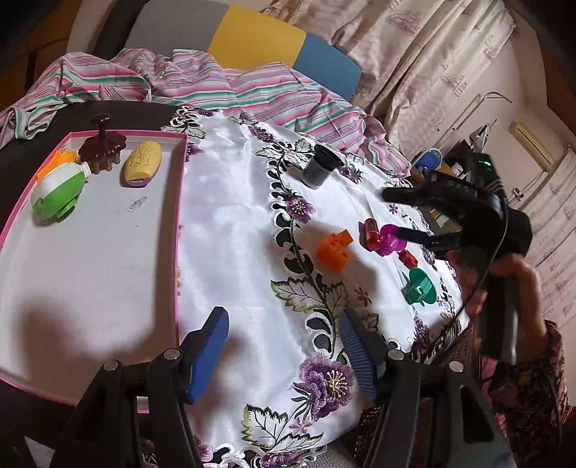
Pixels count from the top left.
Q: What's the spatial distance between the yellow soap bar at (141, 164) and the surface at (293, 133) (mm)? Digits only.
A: 376
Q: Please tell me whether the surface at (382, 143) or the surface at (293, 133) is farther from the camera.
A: surface at (382, 143)
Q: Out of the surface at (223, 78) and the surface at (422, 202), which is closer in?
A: surface at (422, 202)
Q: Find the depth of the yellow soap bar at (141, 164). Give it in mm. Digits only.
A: 188
